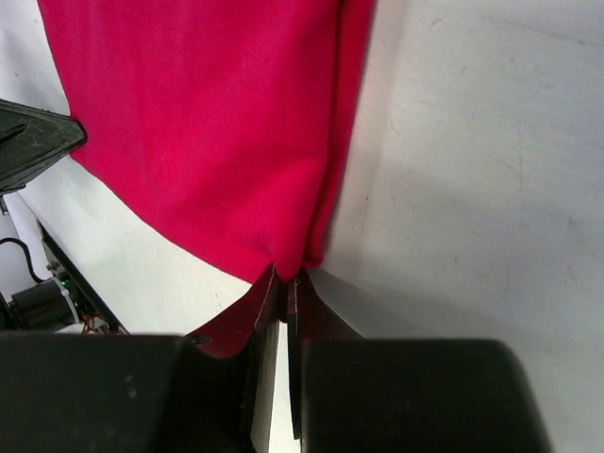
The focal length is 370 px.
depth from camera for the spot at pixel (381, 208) approximately 11cm
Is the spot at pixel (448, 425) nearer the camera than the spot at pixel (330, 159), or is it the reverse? the spot at pixel (448, 425)
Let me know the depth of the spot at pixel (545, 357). approximately 9cm
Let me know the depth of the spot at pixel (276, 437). approximately 10cm
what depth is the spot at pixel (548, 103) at approximately 8cm
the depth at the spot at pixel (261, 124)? approximately 12cm
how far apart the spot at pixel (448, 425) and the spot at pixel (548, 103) approximately 7cm
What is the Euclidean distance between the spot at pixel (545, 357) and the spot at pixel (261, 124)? approximately 10cm
